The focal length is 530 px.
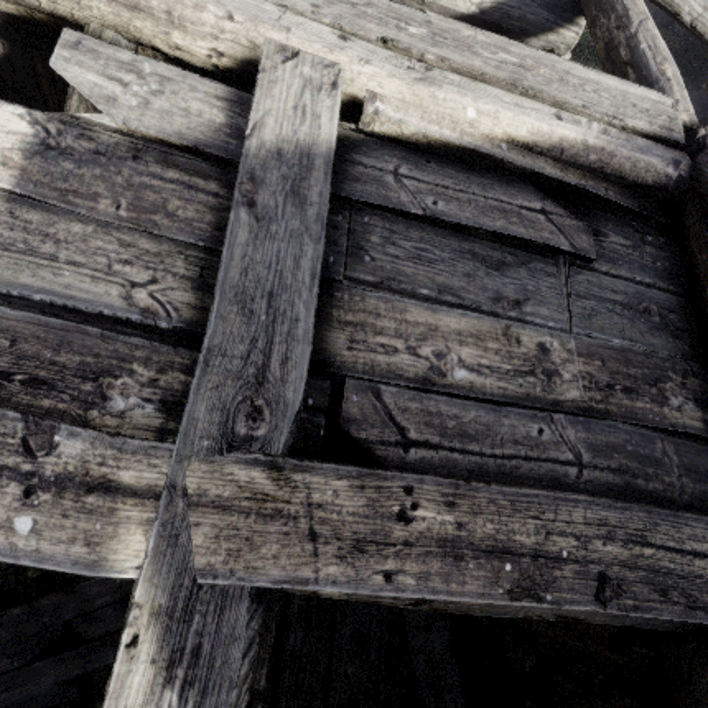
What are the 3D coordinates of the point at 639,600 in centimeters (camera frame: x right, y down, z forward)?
(103, 87, 203)

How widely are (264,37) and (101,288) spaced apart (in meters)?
1.37

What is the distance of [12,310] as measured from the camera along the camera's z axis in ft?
5.78

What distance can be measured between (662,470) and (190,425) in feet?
6.60

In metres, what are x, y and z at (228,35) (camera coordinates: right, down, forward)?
(-0.58, -1.46, 2.25)

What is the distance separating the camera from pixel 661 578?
208 centimetres

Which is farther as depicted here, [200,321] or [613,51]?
[613,51]

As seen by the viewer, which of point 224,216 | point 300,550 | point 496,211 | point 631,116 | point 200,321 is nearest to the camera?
point 300,550

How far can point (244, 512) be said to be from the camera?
173 cm

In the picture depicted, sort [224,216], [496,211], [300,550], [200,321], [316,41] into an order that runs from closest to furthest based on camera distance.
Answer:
[300,550] → [200,321] → [224,216] → [316,41] → [496,211]

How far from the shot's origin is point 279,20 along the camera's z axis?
7.48ft

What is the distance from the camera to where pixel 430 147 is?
8.45ft

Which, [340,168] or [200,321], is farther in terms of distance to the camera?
[340,168]

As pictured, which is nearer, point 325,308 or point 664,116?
point 325,308

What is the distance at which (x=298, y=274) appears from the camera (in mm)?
2012

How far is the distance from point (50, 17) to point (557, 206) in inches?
114

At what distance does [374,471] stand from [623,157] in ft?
7.35

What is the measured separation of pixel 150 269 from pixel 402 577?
1426mm

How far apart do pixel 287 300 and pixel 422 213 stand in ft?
2.86

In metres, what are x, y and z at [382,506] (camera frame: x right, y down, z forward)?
(0.09, 0.51, 1.87)

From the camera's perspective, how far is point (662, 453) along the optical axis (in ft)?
7.96

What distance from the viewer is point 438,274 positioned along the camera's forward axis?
243 centimetres

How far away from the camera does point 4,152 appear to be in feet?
6.25
